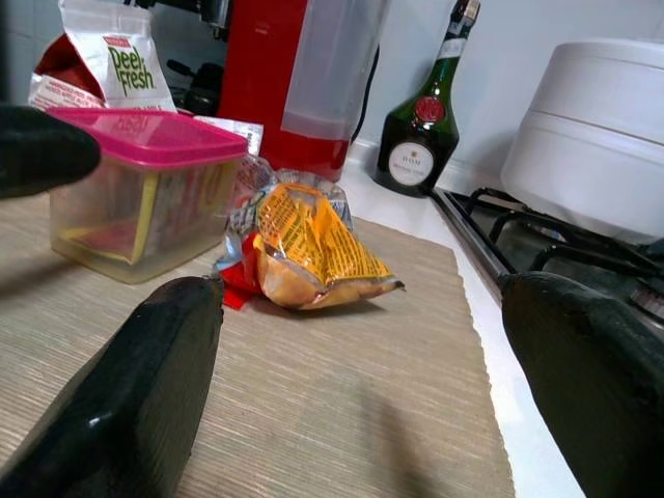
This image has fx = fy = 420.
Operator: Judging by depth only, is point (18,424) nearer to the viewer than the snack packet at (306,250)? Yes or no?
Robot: yes
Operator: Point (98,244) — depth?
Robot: about 0.187 meters
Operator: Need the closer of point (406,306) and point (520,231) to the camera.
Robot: point (406,306)
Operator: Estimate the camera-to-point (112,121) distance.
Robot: about 0.188 meters
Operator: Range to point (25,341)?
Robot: about 0.142 meters
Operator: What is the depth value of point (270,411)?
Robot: about 0.145 meters
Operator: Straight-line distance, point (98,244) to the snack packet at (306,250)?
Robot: about 0.094 meters
